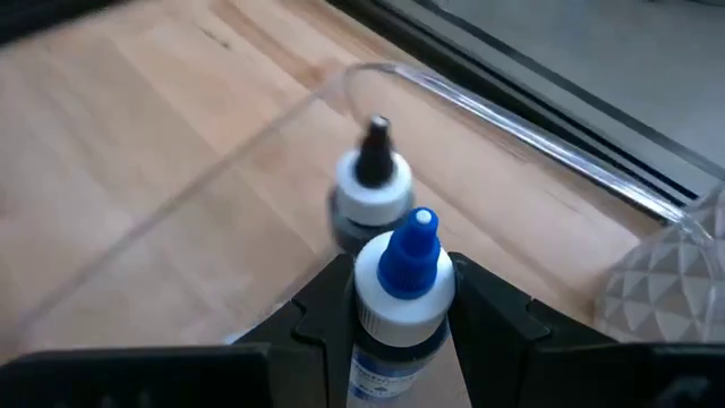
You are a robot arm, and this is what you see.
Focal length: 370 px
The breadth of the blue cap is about 1.2 centimeters.
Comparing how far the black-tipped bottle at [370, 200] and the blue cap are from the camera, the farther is the black-tipped bottle.
